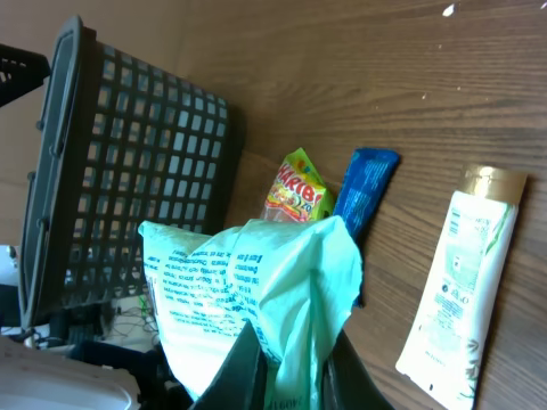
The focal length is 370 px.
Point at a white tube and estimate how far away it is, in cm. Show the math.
Location: (439, 360)
Endpoints: (428, 278), (495, 293)
Size in the image = sqrt((495 - 428)**2 + (293 - 278)**2) = 69 px
Real size ~ 5.6 cm
Depth = focal length * real size / size in the image = 370 * 5.6 / 69 = 30.0 cm
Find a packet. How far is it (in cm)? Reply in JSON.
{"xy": [300, 199], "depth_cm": 46.8}
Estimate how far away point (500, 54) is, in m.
0.333
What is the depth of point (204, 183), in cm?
62.5
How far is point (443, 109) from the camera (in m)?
0.369
